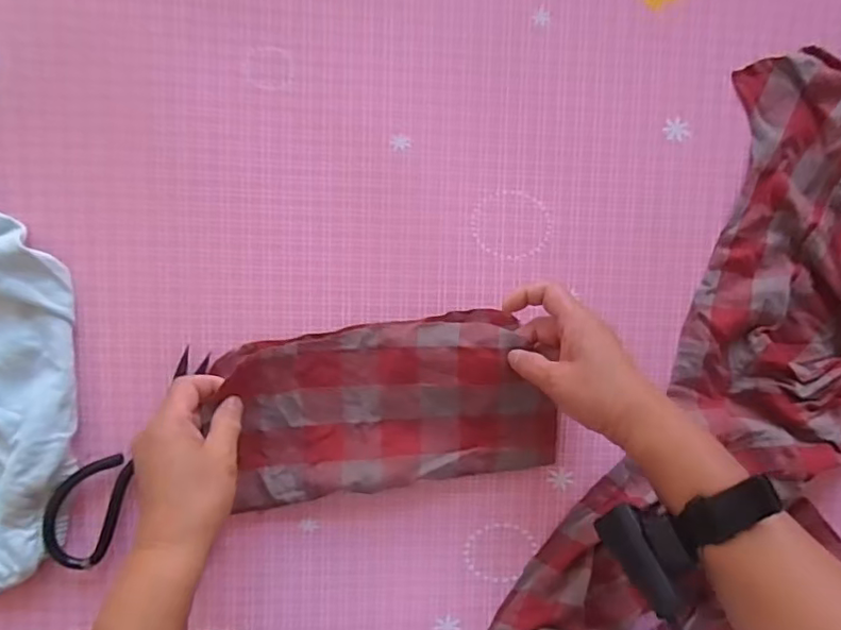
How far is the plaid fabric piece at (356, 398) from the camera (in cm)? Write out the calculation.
Edges: (200, 420), (515, 373)
True span ≈ 25.2 cm
Span in the image = √((515 − 200)² + (420 − 373)²) = 318 px
Focal length ≈ 600 px
Distance from the camera = focal length × true span / span in the image = 600 × 25.2 / 318 = 47.5 cm
